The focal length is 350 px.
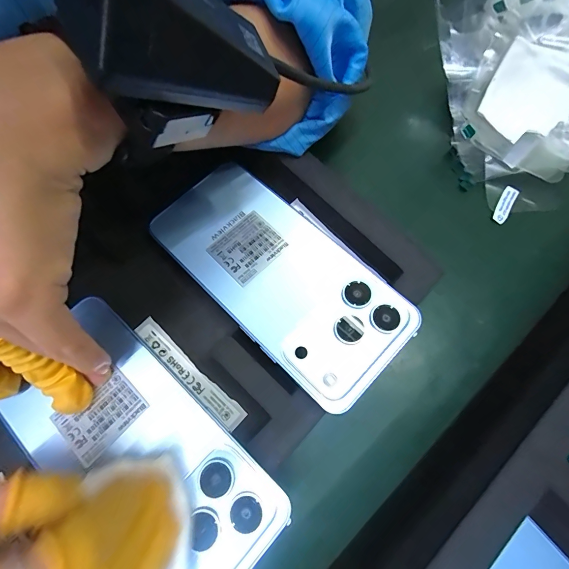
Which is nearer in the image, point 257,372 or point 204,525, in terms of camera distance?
point 204,525

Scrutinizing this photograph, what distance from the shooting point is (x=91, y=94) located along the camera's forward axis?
122 millimetres

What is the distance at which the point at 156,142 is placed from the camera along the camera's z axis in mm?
128

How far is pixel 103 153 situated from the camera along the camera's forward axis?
0.133 meters

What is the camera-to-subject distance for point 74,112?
0.389ft

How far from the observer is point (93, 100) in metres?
0.123

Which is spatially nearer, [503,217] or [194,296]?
[194,296]

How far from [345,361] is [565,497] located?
0.111 meters

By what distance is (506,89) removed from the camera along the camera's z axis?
27.0cm

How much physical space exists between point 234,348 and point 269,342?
2.0 centimetres

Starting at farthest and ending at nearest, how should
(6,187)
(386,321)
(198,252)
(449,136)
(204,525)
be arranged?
(449,136)
(198,252)
(386,321)
(204,525)
(6,187)

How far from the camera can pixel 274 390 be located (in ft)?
0.613

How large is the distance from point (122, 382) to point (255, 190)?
13.8cm

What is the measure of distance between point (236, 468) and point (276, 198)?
15.6 centimetres

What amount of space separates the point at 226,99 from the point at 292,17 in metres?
0.076

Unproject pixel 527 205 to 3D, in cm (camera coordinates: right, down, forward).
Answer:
(18.0, -5.8, 25.3)

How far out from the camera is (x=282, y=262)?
20.6 cm

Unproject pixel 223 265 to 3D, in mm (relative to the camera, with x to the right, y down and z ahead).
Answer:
(-37, -11, 207)

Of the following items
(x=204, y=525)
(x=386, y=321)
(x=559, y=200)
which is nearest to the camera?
(x=204, y=525)

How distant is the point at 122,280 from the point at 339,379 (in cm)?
14.2

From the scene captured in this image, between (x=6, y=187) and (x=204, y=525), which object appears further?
(x=204, y=525)

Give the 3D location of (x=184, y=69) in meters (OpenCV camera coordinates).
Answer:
(-0.032, -0.068, 0.109)

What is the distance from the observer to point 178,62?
4.20 inches
